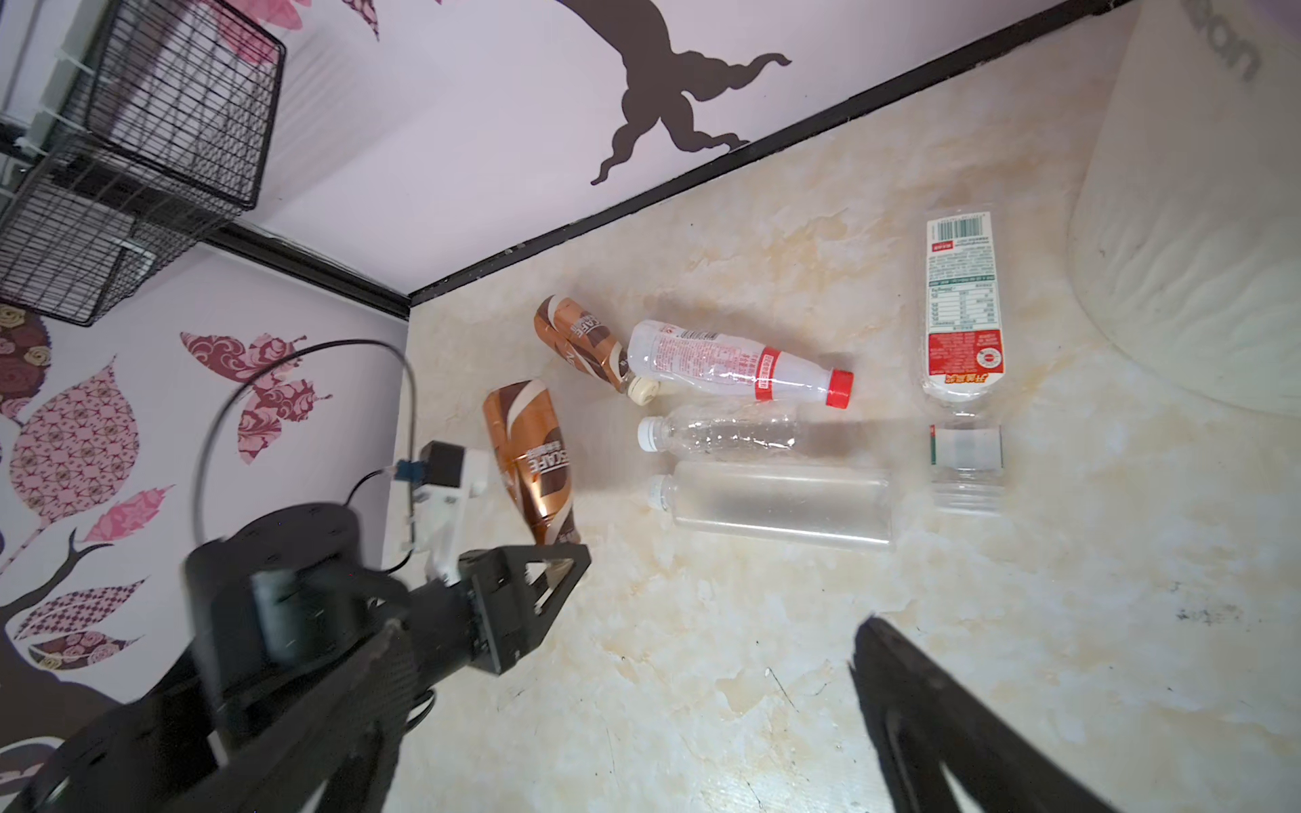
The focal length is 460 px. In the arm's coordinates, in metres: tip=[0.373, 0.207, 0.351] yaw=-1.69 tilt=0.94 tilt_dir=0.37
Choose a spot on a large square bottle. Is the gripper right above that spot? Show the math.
Large square bottle: at (774, 503)
Going straight down, the gripper lands at: (857, 574)
Offset right in the image ≈ -0.053 m
Offset up in the image ≈ 0.052 m
Image right, in the arm's axes = (cos(yaw), sin(yaw)) = (cos(-1.69), sin(-1.69)) = (-0.119, -0.993)
Image up, in the arm's axes = (-sin(yaw), cos(yaw)) = (0.993, -0.119)
Move = offset right · image right + offset up · image up = -0.053 · (-0.119, -0.993) + 0.052 · (0.993, -0.119) = (0.058, 0.046) m
Target = tip + move = (0.373, 0.207) + (0.058, 0.046) = (0.431, 0.253) m
Distance to move = √(0.058² + 0.046²) = 0.074 m
Lined up (within 0.02 m)? 0.074 ≥ 0.02, so no
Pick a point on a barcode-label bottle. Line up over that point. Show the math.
Barcode-label bottle: at (964, 302)
Going straight down, the gripper lands at: (857, 574)
Offset right in the image ≈ 0.102 m
Offset up in the image ≈ 0.166 m
Image right, in the arm's axes = (cos(yaw), sin(yaw)) = (cos(-1.69), sin(-1.69)) = (-0.119, -0.993)
Image up, in the arm's axes = (-sin(yaw), cos(yaw)) = (0.993, -0.119)
Move = offset right · image right + offset up · image up = 0.102 · (-0.119, -0.993) + 0.166 · (0.993, -0.119) = (0.153, -0.121) m
Target = tip + move = (0.373, 0.207) + (0.153, -0.121) = (0.526, 0.086) m
Distance to move = √(0.153² + (-0.121)²) = 0.195 m
Lined up to begin with (within 0.02 m)? 0.195 ≥ 0.02, so no
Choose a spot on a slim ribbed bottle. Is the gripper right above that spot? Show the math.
Slim ribbed bottle: at (719, 433)
Going straight down, the gripper lands at: (857, 574)
Offset right in the image ≈ -0.099 m
Offset up in the image ≈ 0.116 m
Image right, in the arm's axes = (cos(yaw), sin(yaw)) = (cos(-1.69), sin(-1.69)) = (-0.119, -0.993)
Image up, in the arm's axes = (-sin(yaw), cos(yaw)) = (0.993, -0.119)
Move = offset right · image right + offset up · image up = -0.099 · (-0.119, -0.993) + 0.116 · (0.993, -0.119) = (0.127, 0.085) m
Target = tip + move = (0.373, 0.207) + (0.127, 0.085) = (0.500, 0.292) m
Distance to move = √(0.127² + 0.085²) = 0.153 m
Lined up (within 0.02 m)? 0.153 ≥ 0.02, so no
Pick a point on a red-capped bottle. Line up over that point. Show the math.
Red-capped bottle: at (732, 366)
Going straight down, the gripper lands at: (857, 574)
Offset right in the image ≈ -0.068 m
Offset up in the image ≈ 0.161 m
Image right, in the arm's axes = (cos(yaw), sin(yaw)) = (cos(-1.69), sin(-1.69)) = (-0.119, -0.993)
Image up, in the arm's axes = (-sin(yaw), cos(yaw)) = (0.993, -0.119)
Move = offset right · image right + offset up · image up = -0.068 · (-0.119, -0.993) + 0.161 · (0.993, -0.119) = (0.168, 0.048) m
Target = tip + move = (0.373, 0.207) + (0.168, 0.048) = (0.541, 0.255) m
Distance to move = √(0.168² + 0.048²) = 0.175 m
Lined up to begin with (within 0.02 m)? 0.175 ≥ 0.02, so no
